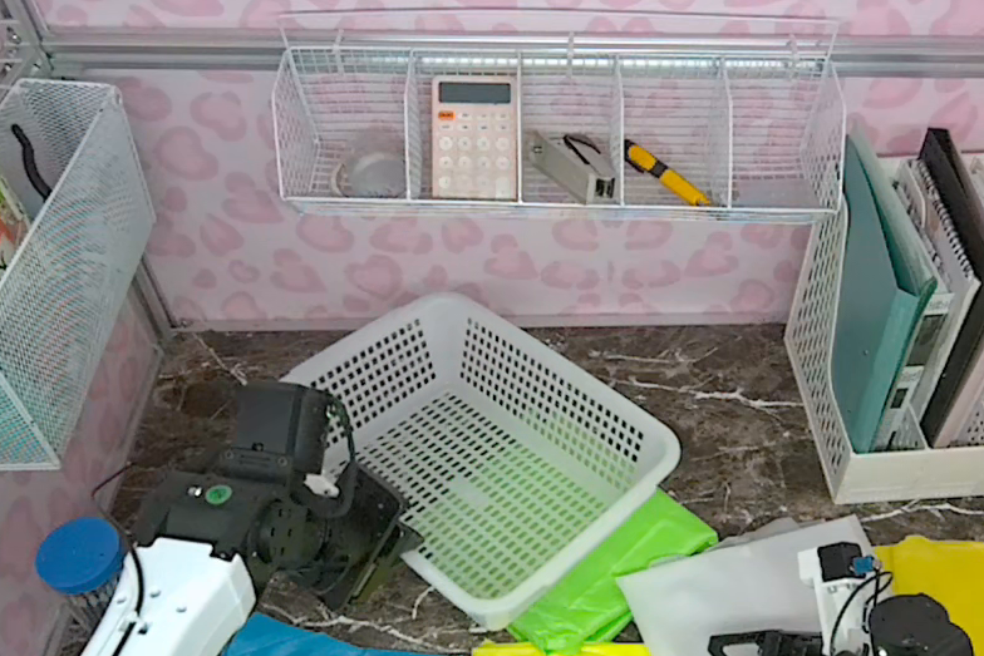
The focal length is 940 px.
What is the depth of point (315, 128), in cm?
102.4
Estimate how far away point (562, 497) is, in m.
0.946
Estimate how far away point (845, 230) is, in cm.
96.4
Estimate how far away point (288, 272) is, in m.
1.212
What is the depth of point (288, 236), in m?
1.170
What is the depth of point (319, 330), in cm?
123.8
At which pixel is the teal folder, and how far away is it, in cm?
(884, 294), 83.4 cm
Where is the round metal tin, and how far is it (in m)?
(362, 172), 0.954 m
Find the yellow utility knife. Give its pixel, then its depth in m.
(635, 154), 1.006 m
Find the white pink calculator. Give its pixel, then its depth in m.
(475, 128), 0.966 m
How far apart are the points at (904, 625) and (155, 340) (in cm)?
100.9
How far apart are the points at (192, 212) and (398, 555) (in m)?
0.642
